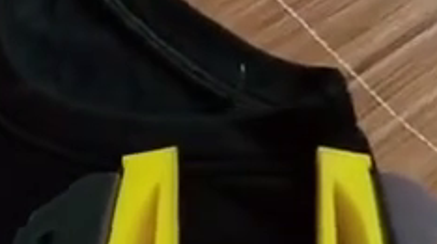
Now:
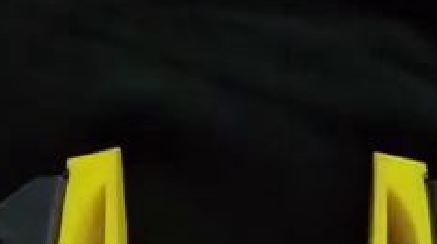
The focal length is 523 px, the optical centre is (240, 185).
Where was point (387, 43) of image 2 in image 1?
out of view
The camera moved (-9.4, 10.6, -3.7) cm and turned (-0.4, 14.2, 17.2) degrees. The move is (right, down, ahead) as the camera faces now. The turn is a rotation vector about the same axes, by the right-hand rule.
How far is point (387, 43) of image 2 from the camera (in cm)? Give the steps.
Match in image 1: out of view, so can't triangulate
Estimated depth ≈ 20.9 cm
